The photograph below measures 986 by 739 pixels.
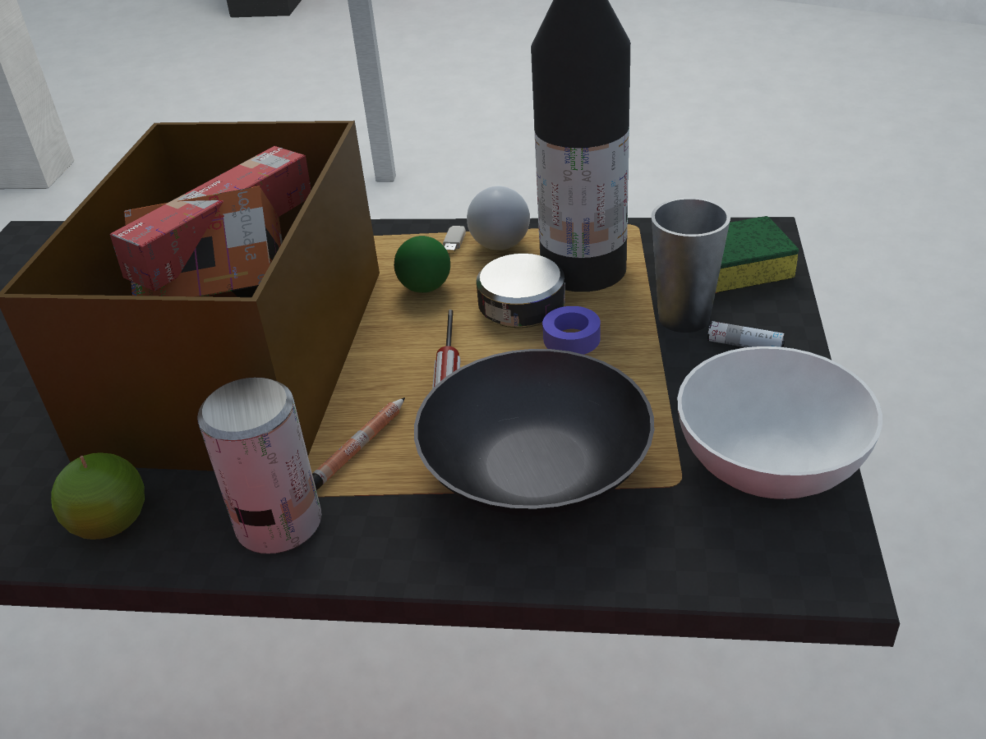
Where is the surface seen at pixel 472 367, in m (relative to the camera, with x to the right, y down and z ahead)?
(-0.017, -0.002, 0.826)

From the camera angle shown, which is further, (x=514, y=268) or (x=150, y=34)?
(x=150, y=34)

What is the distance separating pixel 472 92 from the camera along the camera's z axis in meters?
2.912

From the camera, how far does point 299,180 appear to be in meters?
0.908

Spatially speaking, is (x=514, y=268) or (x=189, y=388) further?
(x=514, y=268)

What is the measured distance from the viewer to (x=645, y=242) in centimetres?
105.1

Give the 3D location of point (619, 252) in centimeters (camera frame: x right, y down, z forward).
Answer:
(12.5, -11.5, 97.5)

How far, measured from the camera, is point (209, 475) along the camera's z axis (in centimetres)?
81.2

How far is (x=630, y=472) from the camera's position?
2.342 feet

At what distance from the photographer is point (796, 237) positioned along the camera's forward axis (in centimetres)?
103.8

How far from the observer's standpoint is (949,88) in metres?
2.714

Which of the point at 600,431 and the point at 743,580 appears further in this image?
the point at 600,431

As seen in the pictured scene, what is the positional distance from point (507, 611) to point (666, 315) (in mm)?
348

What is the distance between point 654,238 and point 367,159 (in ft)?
6.055

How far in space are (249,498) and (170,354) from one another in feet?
0.429

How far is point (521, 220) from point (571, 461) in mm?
326

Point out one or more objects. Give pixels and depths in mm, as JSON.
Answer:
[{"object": "can", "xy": [520, 290], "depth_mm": 931}]

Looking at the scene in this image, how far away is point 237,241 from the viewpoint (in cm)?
83.1
